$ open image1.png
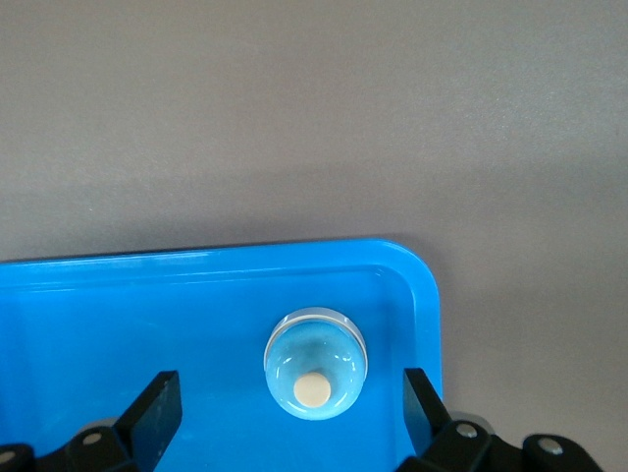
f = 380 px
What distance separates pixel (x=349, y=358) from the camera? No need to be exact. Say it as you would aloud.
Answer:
twenty-one centimetres
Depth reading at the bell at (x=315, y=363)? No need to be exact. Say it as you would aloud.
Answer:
twenty-one centimetres
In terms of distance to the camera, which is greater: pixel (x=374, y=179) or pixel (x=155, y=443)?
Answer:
pixel (x=374, y=179)
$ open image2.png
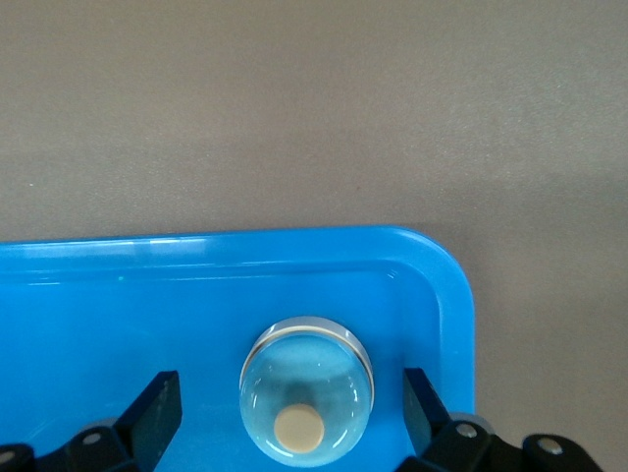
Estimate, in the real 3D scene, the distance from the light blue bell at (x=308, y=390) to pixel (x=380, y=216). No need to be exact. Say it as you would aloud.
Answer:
eight centimetres
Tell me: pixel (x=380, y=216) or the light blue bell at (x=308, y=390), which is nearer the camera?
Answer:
the light blue bell at (x=308, y=390)
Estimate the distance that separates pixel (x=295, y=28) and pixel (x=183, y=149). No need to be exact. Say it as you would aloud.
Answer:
eight centimetres
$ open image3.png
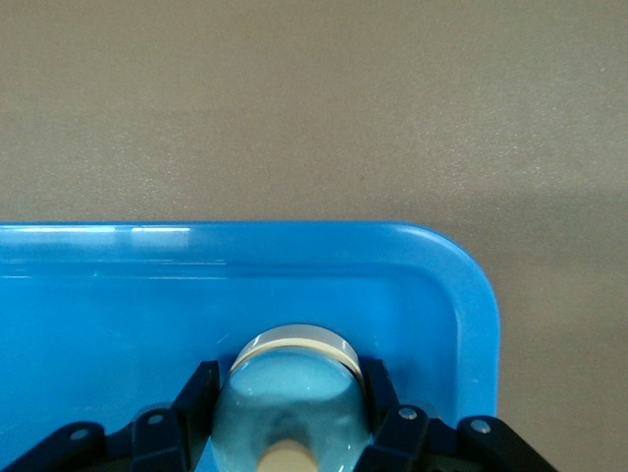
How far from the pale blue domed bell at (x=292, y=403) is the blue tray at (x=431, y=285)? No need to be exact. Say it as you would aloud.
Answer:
six centimetres
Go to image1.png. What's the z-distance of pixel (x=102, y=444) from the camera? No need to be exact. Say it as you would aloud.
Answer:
ten centimetres
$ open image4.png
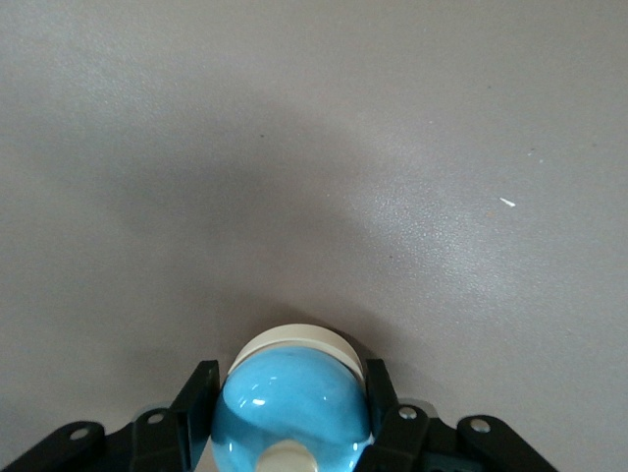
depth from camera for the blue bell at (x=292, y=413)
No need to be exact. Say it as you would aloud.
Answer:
twelve centimetres
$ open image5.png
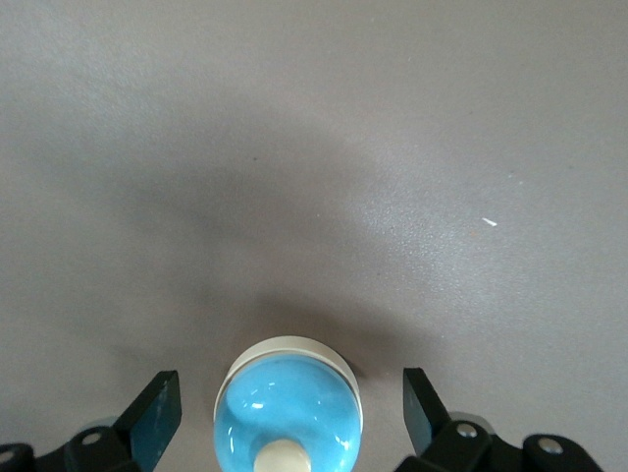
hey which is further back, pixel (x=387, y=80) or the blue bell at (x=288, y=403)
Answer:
pixel (x=387, y=80)
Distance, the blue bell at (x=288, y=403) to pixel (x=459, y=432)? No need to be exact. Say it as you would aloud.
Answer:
six centimetres
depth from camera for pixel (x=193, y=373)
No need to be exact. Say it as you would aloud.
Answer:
seventeen centimetres
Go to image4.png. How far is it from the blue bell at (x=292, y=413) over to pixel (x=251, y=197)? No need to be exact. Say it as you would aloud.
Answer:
eight centimetres
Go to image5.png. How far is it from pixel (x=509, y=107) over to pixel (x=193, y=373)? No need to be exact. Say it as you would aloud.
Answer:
eighteen centimetres
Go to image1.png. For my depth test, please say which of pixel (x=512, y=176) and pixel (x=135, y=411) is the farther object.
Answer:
pixel (x=512, y=176)
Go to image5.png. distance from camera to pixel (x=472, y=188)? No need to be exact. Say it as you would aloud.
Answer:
sixteen centimetres
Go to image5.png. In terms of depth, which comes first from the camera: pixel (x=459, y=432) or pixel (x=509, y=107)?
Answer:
pixel (x=459, y=432)
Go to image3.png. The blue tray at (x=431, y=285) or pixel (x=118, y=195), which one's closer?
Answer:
the blue tray at (x=431, y=285)
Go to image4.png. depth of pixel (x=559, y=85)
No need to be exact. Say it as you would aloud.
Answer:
fifteen centimetres
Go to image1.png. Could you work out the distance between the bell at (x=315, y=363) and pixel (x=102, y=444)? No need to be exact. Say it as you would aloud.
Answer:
twelve centimetres
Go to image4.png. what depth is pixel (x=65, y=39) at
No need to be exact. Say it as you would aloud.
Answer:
sixteen centimetres
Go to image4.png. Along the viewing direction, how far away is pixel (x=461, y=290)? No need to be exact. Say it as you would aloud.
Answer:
sixteen centimetres
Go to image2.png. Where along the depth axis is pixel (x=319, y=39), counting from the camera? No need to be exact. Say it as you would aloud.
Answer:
seventeen centimetres
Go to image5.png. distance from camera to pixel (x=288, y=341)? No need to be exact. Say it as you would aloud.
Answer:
sixteen centimetres
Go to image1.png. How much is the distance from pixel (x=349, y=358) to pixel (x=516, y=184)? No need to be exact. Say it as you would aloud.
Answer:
fourteen centimetres
